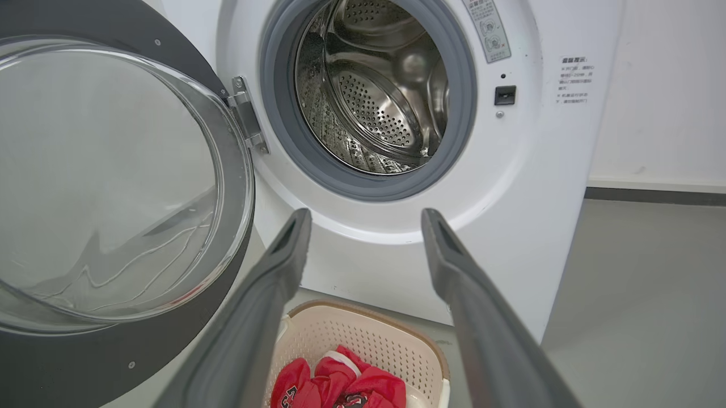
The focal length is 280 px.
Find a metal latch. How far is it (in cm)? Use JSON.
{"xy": [240, 102], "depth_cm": 48.8}
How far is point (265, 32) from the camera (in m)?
0.419
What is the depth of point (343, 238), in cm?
56.0
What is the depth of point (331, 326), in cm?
55.7
